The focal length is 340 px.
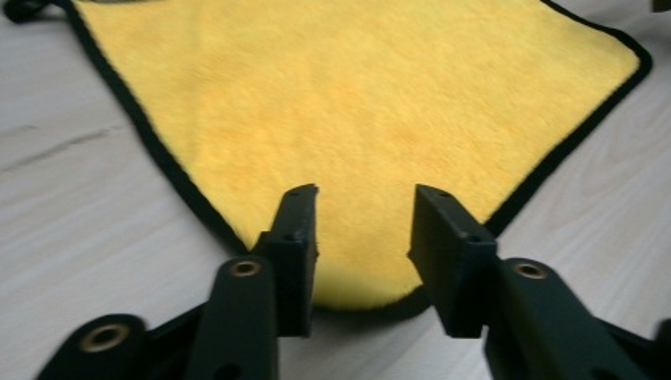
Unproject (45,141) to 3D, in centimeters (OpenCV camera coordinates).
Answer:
(-15.7, -2.6, 18.4)

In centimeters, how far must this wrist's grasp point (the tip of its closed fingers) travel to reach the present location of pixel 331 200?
7.1

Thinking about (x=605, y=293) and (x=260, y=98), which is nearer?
(x=605, y=293)

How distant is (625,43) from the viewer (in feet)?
1.011

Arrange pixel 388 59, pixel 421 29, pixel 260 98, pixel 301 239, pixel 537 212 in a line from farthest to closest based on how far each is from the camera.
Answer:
pixel 421 29 → pixel 388 59 → pixel 260 98 → pixel 537 212 → pixel 301 239

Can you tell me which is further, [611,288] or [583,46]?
[583,46]

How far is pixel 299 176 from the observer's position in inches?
7.49

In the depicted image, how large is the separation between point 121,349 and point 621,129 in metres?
0.310

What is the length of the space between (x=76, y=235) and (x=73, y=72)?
0.123 meters

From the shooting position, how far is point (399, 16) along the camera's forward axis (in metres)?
0.296

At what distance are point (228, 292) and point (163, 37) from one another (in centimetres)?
25.0

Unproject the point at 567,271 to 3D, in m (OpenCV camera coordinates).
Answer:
(0.118, 0.041, 0.173)

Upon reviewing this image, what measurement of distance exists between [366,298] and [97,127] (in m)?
0.176

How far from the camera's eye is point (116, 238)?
15.9 cm

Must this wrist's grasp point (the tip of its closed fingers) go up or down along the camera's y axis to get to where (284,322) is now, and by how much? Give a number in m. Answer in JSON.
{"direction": "down", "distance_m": 0.022}

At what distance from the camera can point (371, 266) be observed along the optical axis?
16.4 cm

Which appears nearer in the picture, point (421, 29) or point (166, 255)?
point (166, 255)

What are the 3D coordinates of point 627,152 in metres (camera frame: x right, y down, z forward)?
(0.196, -0.025, 0.228)

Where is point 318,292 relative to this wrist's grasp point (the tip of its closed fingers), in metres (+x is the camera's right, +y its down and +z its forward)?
(-0.017, 0.038, 0.038)

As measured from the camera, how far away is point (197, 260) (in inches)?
6.18

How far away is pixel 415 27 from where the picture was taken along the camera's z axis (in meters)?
0.288

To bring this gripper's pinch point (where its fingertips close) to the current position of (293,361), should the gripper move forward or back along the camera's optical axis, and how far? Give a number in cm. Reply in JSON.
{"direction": "forward", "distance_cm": 2.4}

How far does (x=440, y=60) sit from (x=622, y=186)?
0.147 meters

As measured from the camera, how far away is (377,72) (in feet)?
0.819

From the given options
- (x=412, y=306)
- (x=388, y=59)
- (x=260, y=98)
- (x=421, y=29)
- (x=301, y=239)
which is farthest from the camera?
(x=421, y=29)

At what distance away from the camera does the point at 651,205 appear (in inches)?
8.03

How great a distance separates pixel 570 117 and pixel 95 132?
1.004 feet
